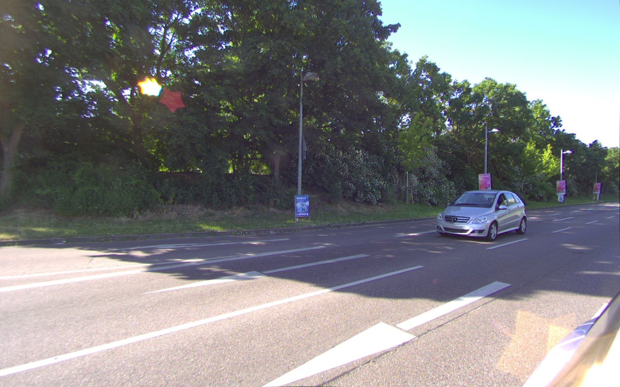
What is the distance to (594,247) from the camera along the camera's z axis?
8783 millimetres

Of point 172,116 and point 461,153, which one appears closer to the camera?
point 172,116

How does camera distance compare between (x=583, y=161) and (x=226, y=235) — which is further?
(x=583, y=161)

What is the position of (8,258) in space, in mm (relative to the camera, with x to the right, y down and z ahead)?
(-6495, 1436, 6994)

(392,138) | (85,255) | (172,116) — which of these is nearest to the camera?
(85,255)

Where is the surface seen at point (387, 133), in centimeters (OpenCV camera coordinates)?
(657, -433, 2581)

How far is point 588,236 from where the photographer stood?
35.8 feet

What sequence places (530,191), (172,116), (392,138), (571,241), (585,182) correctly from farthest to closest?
(585,182) > (530,191) > (392,138) > (172,116) > (571,241)

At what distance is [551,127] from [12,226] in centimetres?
6042

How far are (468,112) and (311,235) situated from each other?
79.4ft

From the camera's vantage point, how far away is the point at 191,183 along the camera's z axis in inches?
611

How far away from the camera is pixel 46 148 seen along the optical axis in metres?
15.8

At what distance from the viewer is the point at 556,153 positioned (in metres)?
52.8

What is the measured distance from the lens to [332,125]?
1594 cm

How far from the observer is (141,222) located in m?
11.7

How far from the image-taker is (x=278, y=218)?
567 inches

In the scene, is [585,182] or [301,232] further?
[585,182]

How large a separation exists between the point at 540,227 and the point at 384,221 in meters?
6.54

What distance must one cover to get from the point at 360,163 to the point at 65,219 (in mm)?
15965

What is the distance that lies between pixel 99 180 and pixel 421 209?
18.0m

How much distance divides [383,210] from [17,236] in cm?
1679

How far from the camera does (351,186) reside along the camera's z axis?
66.8 feet

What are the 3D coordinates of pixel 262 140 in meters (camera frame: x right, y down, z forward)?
(-2.20, -2.40, 16.12)
